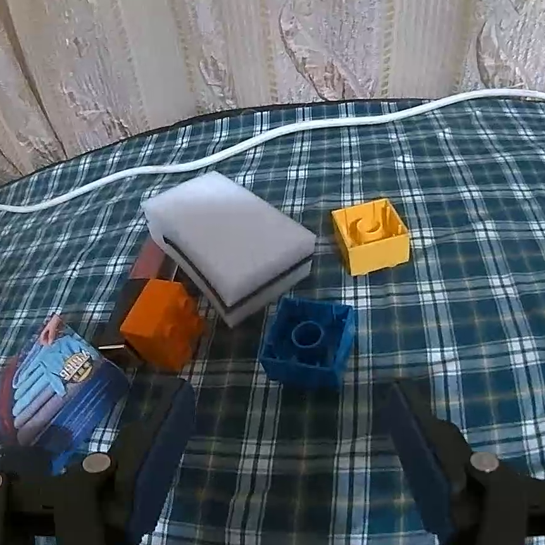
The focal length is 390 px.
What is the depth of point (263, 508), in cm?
12.9
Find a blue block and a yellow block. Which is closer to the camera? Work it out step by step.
Blue block: at (310, 343), depth ≈ 15.9 cm
Yellow block: at (370, 233), depth ≈ 18.7 cm
Compare the depths: 15.9 < 18.7
Answer: blue block
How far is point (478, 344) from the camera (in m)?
0.157
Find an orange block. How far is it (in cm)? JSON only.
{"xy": [164, 325], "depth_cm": 16.3}
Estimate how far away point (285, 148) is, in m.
0.299
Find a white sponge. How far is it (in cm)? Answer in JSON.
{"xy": [230, 245], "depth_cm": 17.9}
